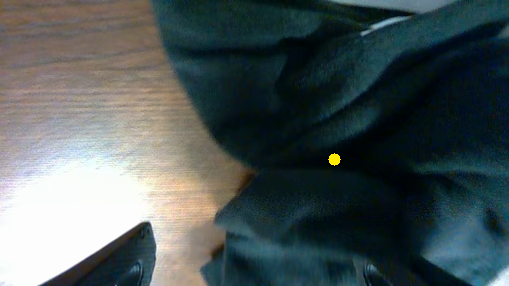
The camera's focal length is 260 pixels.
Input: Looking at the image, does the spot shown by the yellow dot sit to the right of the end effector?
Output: Yes.
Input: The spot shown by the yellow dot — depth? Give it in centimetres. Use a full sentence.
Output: From where the picture was taken, the spot shown by the yellow dot is about 12.5 cm away.
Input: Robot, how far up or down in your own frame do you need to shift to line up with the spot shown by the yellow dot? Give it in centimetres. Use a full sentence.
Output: In the gripper frame, the vertical correction needed to align with the spot shown by the yellow dot is 1.0 cm up.
